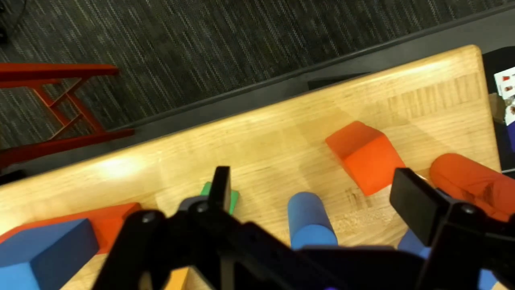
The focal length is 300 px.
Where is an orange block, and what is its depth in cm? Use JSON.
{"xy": [360, 145], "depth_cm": 22.4}
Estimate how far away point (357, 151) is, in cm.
22.0
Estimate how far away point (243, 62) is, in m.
1.19
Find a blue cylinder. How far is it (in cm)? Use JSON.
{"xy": [312, 233], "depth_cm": 23.2}
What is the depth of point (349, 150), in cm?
22.8
